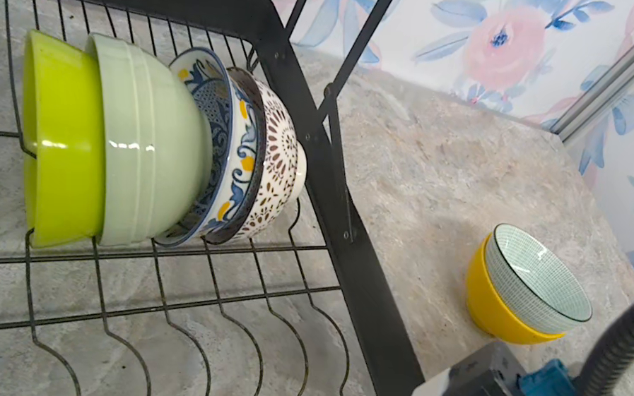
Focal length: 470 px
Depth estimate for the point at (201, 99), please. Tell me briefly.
About 33.4 cm from the camera.
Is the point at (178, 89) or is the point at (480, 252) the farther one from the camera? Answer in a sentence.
That would be the point at (480, 252).
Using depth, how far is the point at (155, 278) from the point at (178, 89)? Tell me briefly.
11.9 cm
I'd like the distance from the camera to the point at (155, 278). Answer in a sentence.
It's roughly 32.1 cm from the lens.
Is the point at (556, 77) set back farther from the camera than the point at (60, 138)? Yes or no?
Yes.
